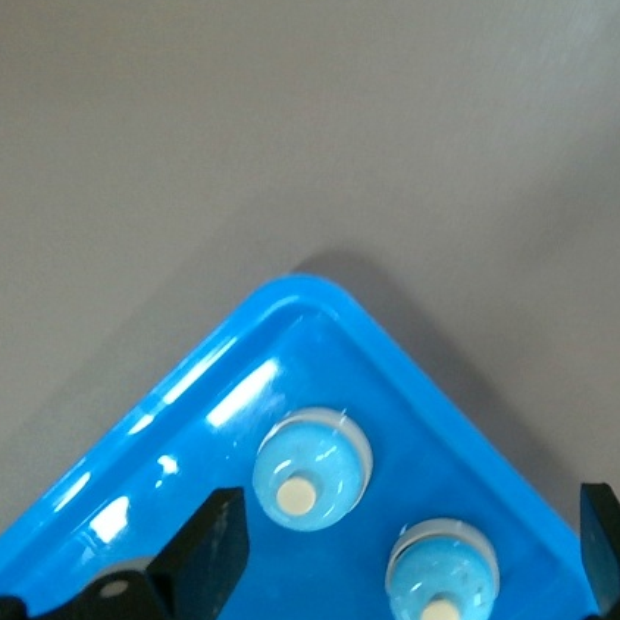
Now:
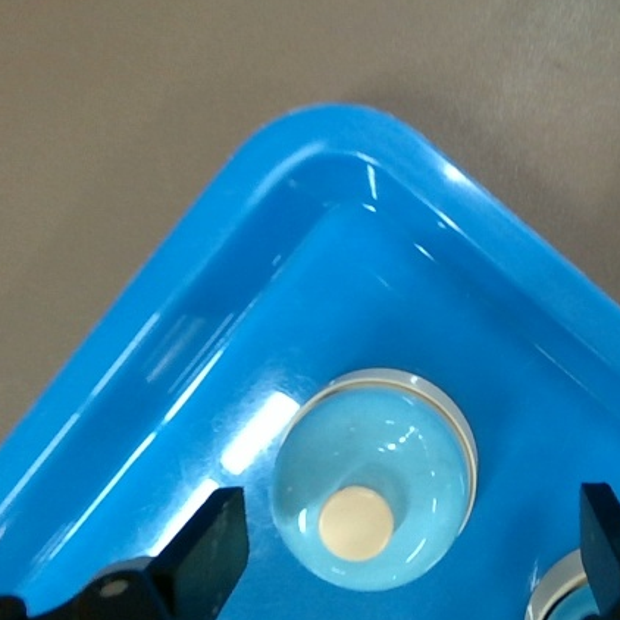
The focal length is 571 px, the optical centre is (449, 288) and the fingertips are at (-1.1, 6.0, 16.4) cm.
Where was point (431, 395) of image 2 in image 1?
[348, 428]
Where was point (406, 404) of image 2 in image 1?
[331, 435]
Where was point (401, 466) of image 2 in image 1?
[323, 468]
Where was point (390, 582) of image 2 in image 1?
[313, 527]
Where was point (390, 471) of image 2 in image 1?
[317, 471]
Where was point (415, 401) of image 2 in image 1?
[336, 433]
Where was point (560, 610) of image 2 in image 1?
[413, 547]
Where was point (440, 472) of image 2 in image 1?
[345, 472]
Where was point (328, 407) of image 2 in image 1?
[288, 432]
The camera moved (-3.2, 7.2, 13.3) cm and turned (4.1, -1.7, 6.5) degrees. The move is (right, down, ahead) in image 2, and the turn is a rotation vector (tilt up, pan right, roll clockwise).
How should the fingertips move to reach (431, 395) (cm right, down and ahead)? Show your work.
Match in image 1: (348, 428)
Lens distortion: small
With the camera's turn undone = (348, 428) rotated by (-4.1, 1.7, -6.5) degrees = (382, 481)
Parallax in y = 481 − 395 = 86 px
Pixels from centre = 481 − 288 = 193 px
Depth = (focal length × move down − pixels from centre × move ahead) / parallax = (571 × 7.2 − 193 × 13.3) / 86 = (4111.2 − 2566.9) / 86 = 1544.3 / 86 = 18.0 cm
Right of the camera = (x − centre x) × depth / focal length = (431 − 449) × 18.0 / 571 = -0.6 cm
Down from the camera = (y − centre y) × depth / focal length = (395 − 288) × 18.0 / 571 = 3.4 cm
From the fingertips = (right, down, depth) − fingertips = (-0.6, 3.4, 18.0) − (-1.1, 6.0, 16.4) = (0.5, -2.6, 1.6) cm
Between the fingers? no
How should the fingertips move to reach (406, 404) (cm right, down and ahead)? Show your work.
Match in image 1: (331, 435)
Lens distortion: small
With the camera's turn undone = (331, 435) rotated by (-4.1, 1.7, -6.5) degrees = (366, 490)
Parallax in y = 490 − 404 = 86 px
Pixels from centre = 490 − 288 = 202 px
Depth = (focal length × move down − pixels from centre × move ahead) / parallax = (571 × 7.2 − 202 × 13.3) / 86 = (4111.2 − 2686.6) / 86 = 1424.6 / 86 = 16.6 cm
Right of the camera = (x − centre x) × depth / focal length = (406 − 449) × 16.6 / 571 = -1.3 cm
Down from the camera = (y − centre y) × depth / focal length = (404 − 288) × 16.6 / 571 = 3.4 cm
From the fingertips = (right, down, depth) − fingertips = (-1.3, 3.4, 16.6) − (-1.1, 6.0, 16.4) = (-0.2, -2.6, 0.2) cm
Between the fingers? no
